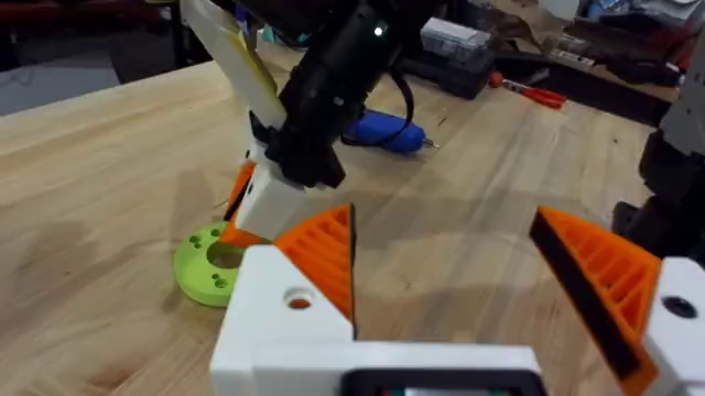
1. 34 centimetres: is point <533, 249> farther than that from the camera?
yes
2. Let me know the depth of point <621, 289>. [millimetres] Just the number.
138
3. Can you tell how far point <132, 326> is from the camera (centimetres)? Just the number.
30.3
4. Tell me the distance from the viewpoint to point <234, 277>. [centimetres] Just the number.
32.9
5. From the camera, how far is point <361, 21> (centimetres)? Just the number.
27.5
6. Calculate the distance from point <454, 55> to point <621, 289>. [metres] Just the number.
0.717
